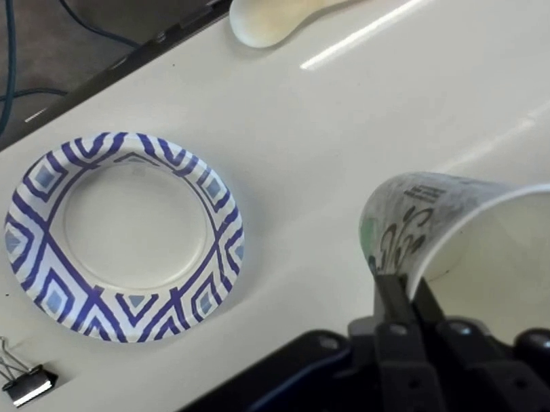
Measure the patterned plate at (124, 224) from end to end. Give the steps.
Real span: about 15.1 cm
Opposite edges: (5, 237), (243, 237)
Span in pixels = 243 - 5 = 238 px
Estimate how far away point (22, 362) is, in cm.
38.5
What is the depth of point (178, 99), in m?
0.342
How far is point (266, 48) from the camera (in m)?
0.342
